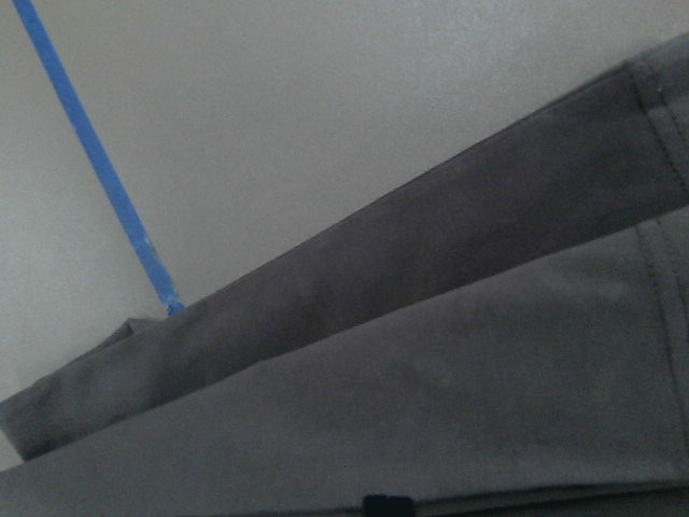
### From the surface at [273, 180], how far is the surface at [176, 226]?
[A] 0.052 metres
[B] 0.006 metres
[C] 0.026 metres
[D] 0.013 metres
A

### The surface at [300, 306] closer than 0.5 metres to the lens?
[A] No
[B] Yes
B

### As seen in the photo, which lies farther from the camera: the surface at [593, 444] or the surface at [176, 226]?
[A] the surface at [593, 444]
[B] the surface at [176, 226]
B

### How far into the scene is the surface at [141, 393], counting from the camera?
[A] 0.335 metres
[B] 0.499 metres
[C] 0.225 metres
C

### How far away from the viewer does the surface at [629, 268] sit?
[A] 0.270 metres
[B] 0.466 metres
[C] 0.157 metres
C

